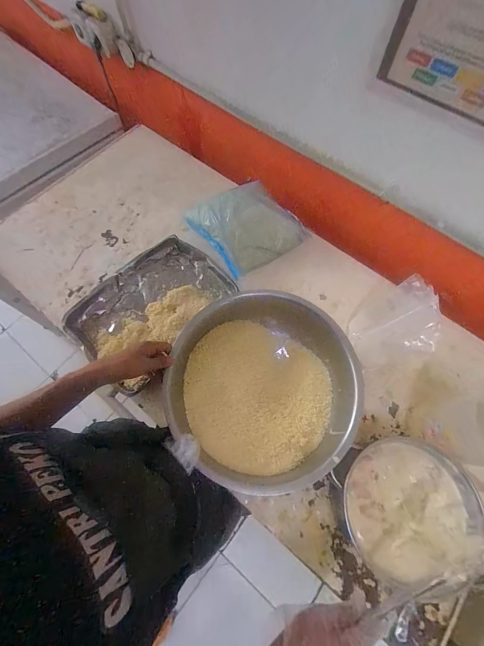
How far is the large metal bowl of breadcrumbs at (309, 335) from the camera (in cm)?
62.2
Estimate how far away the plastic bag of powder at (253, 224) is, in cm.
82.6
